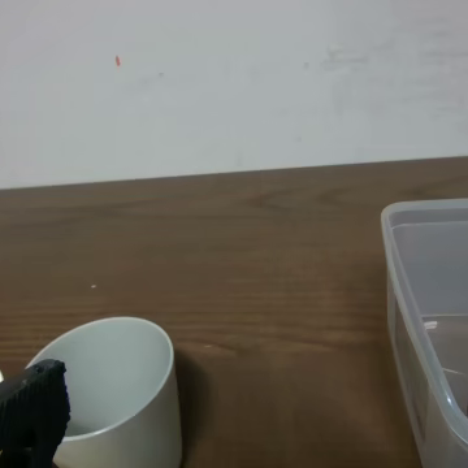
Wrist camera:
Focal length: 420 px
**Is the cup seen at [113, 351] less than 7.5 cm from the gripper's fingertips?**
no

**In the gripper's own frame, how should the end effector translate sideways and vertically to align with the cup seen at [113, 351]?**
8.8 cm left / 10.0 cm down

